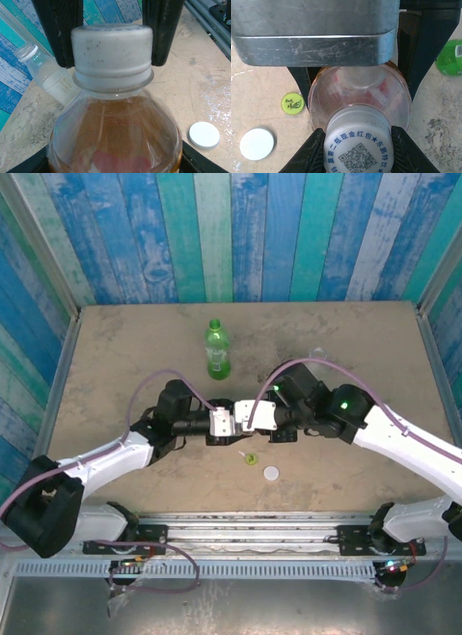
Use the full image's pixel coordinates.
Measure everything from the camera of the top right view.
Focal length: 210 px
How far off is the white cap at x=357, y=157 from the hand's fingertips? From the fingertips, the distance to the white cap at x=357, y=157 comes to 1.3 centimeters.
